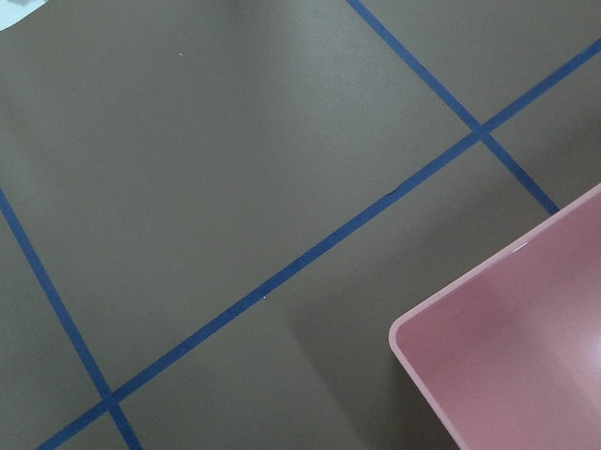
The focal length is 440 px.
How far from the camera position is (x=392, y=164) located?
398mm

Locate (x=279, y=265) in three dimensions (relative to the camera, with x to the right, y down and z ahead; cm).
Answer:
(-1.9, 3.5, 38.8)

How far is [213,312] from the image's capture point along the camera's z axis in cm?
38.5

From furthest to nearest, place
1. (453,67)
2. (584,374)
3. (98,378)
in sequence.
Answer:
(453,67) > (98,378) > (584,374)

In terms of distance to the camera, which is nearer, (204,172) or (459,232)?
(459,232)

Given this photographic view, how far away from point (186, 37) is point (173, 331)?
296mm

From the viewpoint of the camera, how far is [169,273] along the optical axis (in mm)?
396

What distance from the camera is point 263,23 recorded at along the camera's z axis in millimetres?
443

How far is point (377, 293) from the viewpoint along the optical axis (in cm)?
37.4

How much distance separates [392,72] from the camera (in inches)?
16.42

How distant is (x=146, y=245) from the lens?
0.404m

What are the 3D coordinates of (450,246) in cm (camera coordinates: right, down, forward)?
(12.9, 1.7, 37.7)

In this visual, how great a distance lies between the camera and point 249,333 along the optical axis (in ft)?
1.239

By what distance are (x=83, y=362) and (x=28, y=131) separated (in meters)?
0.240

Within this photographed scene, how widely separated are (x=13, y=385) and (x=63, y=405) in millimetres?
52

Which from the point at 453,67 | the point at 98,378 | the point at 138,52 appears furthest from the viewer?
the point at 138,52

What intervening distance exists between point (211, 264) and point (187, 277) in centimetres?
2.5

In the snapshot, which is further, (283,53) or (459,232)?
(283,53)

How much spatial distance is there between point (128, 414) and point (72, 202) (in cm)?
20.5

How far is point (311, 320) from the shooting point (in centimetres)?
37.5

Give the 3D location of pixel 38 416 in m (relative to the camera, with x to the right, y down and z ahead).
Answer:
(-0.229, 0.167, 0.380)

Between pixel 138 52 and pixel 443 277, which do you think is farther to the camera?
pixel 138 52

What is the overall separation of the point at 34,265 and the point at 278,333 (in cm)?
24.2
